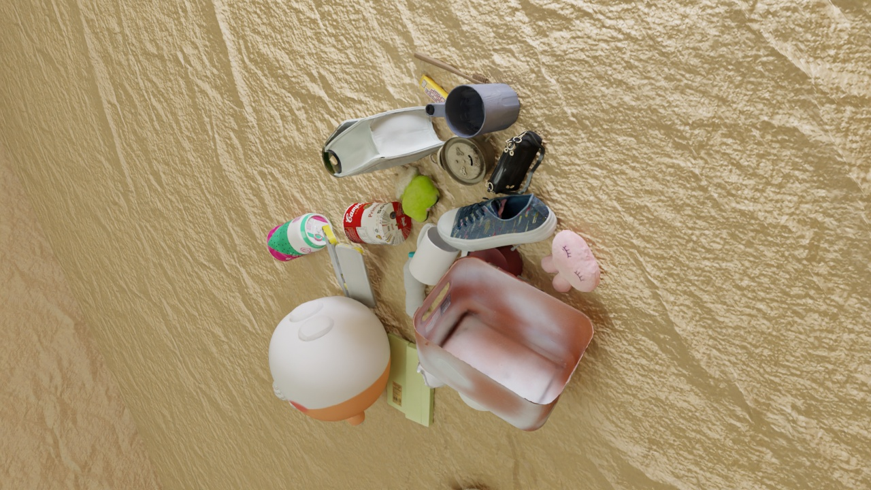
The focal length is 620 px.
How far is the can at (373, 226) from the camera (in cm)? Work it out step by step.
Endpoints: (343, 225), (411, 222)
Actual size ≈ 14.1 cm
Apparent size = √((411 − 343)² + (225 − 222)²) = 68 px
Distance from the camera = focal length × actual size / apparent size = 620 × 14.1 / 68 = 128.6 cm
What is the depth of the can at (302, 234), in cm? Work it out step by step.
Endpoints: (267, 248), (332, 225)
Actual size ≈ 16.0 cm
Apparent size = √((332 − 267)² + (248 − 225)²) = 69 px
Distance from the camera = focal length × actual size / apparent size = 620 × 16.0 / 69 = 143.8 cm
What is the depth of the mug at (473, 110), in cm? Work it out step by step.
Endpoints: (426, 114), (515, 92)
Actual size ≈ 15.3 cm
Apparent size = √((515 − 426)² + (114 − 92)²) = 92 px
Distance from the camera = focal length × actual size / apparent size = 620 × 15.3 / 92 = 103.1 cm
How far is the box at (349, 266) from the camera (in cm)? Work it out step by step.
Endpoints: (323, 225), (374, 307)
Actual size ≈ 20.9 cm
Apparent size = √((374 − 323)² + (307 − 225)²) = 97 px
Distance from the camera = focal length × actual size / apparent size = 620 × 20.9 / 97 = 133.6 cm
